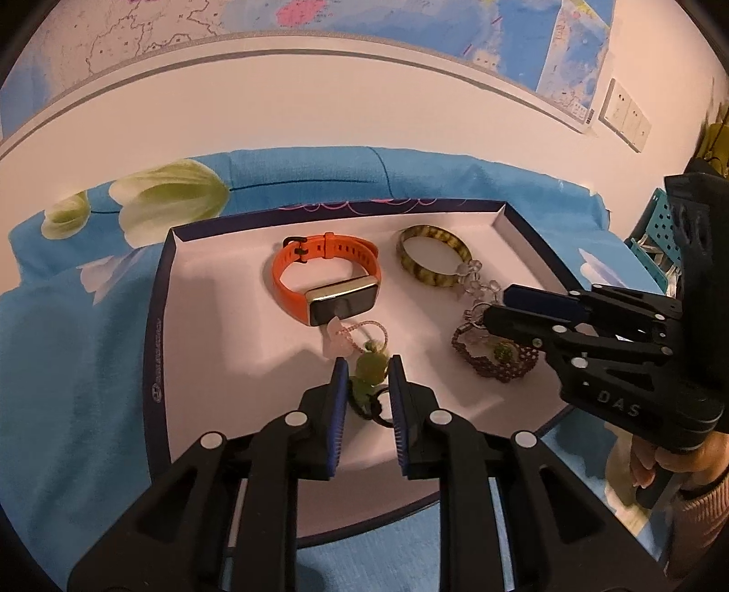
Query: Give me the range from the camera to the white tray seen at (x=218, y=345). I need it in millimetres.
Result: It's roughly 137mm from the lens.
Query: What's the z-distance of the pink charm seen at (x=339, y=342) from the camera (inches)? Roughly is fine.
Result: Maybe 6in.
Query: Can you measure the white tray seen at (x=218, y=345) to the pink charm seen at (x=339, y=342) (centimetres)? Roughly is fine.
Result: I get 7cm.
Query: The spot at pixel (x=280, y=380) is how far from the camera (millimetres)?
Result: Close to 133mm.
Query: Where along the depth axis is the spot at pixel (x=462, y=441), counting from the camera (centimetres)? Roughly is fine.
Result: 7cm or so.
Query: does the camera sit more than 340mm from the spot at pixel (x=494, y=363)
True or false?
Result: false
